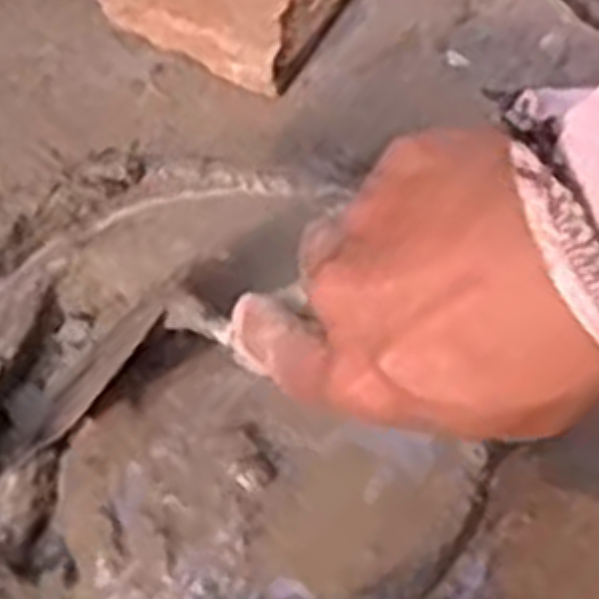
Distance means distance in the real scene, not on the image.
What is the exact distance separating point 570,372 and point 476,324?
0.024m

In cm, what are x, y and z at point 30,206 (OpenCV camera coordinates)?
(-11.0, -3.8, 55.4)

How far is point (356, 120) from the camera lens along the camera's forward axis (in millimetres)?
761

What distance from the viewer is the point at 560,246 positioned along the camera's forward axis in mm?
306

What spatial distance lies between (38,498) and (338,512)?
11.5 centimetres

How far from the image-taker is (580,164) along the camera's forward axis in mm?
307

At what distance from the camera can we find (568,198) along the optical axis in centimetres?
30.4

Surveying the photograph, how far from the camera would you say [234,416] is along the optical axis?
51.2 cm

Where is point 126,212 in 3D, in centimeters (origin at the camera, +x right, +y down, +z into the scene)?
(-7.1, -3.6, 56.4)

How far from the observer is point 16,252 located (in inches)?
22.24

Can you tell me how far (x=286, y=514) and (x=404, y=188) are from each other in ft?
0.603

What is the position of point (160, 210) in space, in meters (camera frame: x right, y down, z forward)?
(-0.057, -0.036, 0.561)

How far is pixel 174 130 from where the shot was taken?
0.761 metres

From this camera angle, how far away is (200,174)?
1.842ft

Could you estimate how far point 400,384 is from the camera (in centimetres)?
34.7

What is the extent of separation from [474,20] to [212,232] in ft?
1.028
